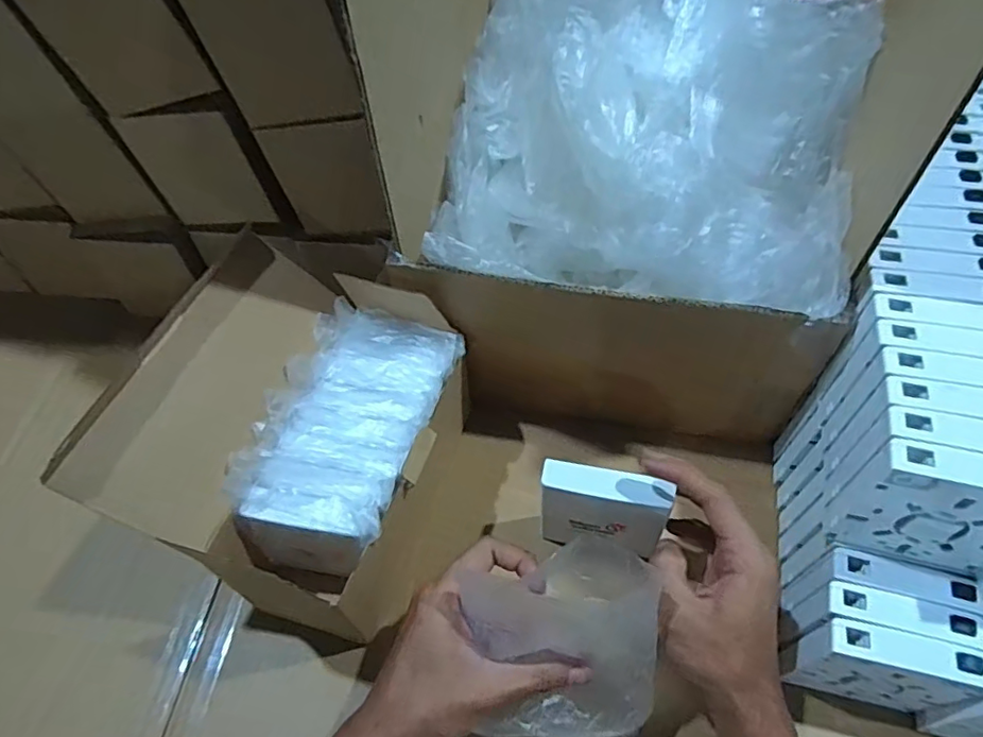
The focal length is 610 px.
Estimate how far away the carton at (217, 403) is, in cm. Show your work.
Opposite edges: (101, 394), (408, 602)
Actual size ≈ 26.1 cm
Size in pixels = √((408 - 101)² + (602 - 394)²) = 371 px
Distance from the camera = focal length · actual size / size in pixels = 610 · 26.1 / 371 = 42.9 cm
